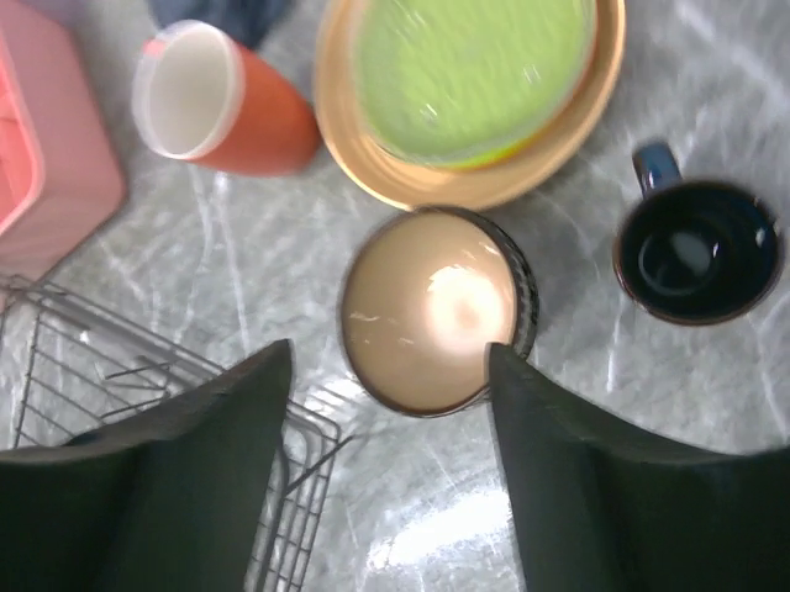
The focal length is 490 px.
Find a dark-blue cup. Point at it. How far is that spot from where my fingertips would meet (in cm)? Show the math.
Where the fingertips would meet: at (387, 353), depth ≈ 14.9 cm
Dark-blue cup: at (698, 258), depth ≈ 26.2 cm
Forward = object depth - fingertip depth = 26.2 - 14.9 = 11.3 cm
Right of the fingertips ≈ 16.5 cm
Down from the fingertips ≈ -3.8 cm
Total distance = sqrt(forward^2 + right^2 + down^2) = sqrt(11.3^2 + 16.5^2 + (-3.8)^2) = 20.4 cm
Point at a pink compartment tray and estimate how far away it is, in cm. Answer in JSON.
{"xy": [62, 179], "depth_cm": 40.2}
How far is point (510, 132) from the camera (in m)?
0.270
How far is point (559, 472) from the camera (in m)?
0.079
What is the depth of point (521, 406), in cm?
10.5
